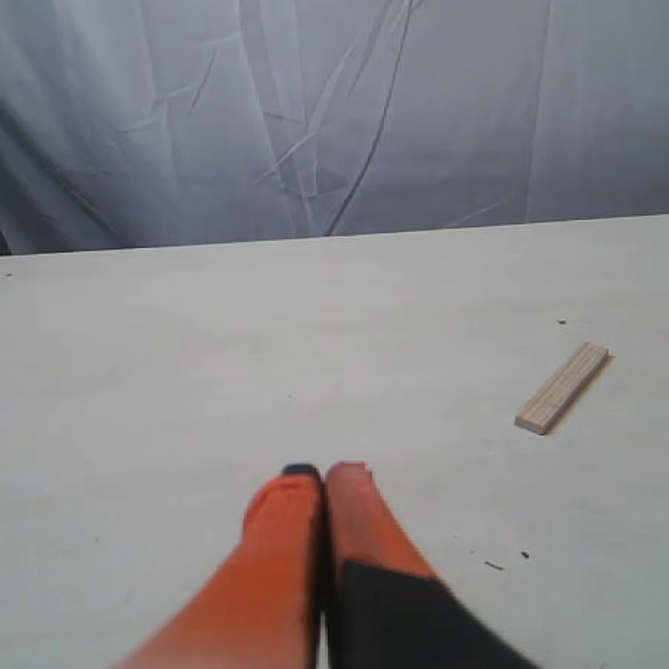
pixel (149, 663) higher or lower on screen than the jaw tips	lower
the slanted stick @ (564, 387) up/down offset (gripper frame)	down: 137 mm
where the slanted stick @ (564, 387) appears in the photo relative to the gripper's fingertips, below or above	above
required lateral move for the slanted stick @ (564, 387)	right
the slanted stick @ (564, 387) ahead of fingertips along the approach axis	332 mm
